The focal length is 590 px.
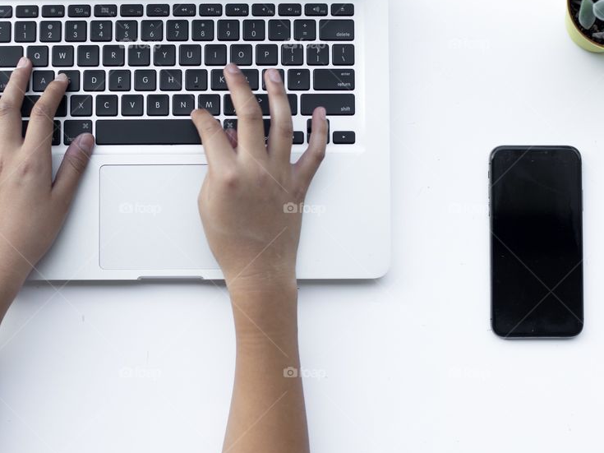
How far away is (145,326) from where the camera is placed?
24.1 inches

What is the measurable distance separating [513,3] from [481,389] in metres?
0.41

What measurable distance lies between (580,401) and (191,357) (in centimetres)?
41

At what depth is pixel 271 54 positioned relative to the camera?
0.59 meters

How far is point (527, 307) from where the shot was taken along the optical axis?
24.3 inches

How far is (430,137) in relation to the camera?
2.08 ft

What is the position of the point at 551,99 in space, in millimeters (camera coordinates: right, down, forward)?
(268, -137, 640)

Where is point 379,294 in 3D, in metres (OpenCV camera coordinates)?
(0.08, 0.07, 0.62)

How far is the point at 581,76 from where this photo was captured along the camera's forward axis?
64 centimetres

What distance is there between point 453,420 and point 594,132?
340 millimetres

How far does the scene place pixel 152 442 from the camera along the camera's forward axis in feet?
1.97

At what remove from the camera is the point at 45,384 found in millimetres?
605

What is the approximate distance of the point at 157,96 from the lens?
58 centimetres

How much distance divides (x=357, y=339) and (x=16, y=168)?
1.26 ft

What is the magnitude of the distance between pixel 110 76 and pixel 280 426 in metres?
0.38

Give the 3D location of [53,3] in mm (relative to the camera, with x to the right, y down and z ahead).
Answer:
(-250, -224, 588)

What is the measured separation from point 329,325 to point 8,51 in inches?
16.9

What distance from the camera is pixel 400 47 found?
0.64 meters
